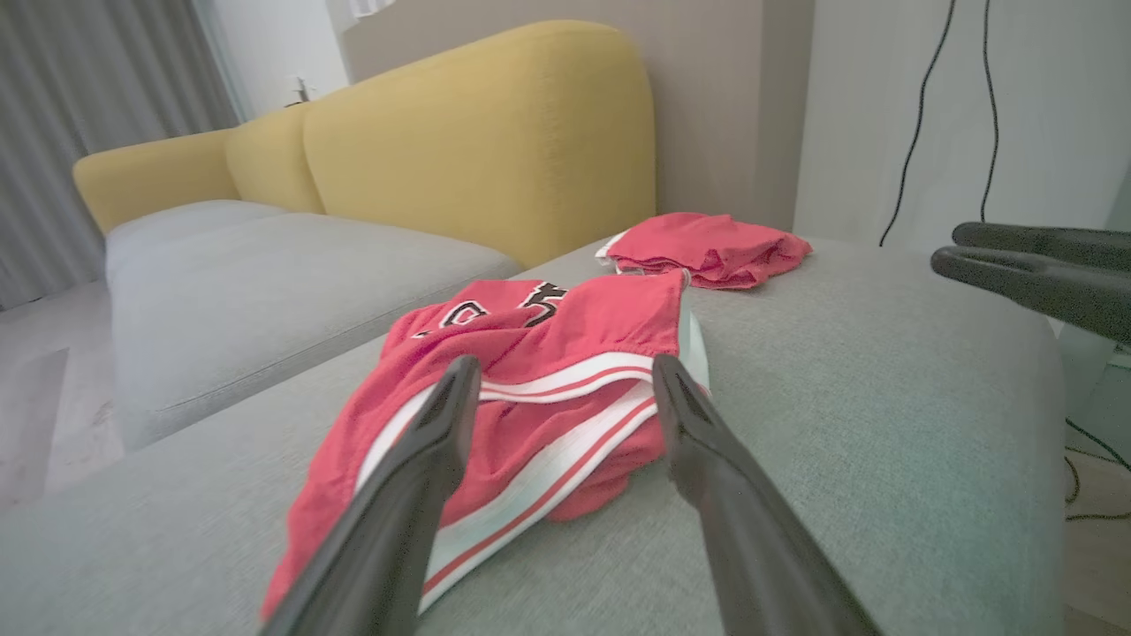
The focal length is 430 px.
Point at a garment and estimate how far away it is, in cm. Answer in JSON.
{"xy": [732, 253], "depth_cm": 39.5}
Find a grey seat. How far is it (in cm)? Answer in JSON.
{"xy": [885, 369], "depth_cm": 29.1}
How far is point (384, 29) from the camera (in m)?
1.345
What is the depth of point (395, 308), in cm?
59.0
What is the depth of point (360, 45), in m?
1.472
